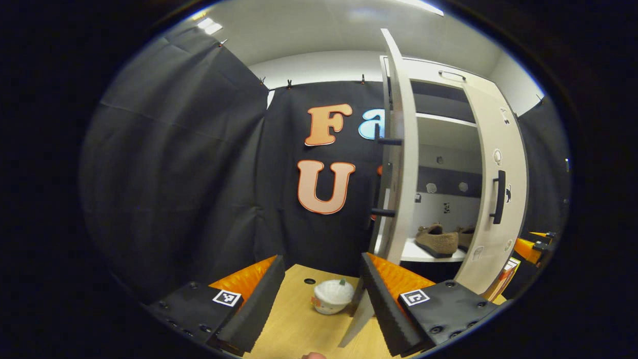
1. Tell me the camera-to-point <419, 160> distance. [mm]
609 millimetres.
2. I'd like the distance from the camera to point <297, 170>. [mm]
1025 millimetres.
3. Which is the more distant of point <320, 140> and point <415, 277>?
Point <320, 140>.
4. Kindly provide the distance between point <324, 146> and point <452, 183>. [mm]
752 millimetres.
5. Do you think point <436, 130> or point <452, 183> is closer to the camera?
Point <436, 130>.
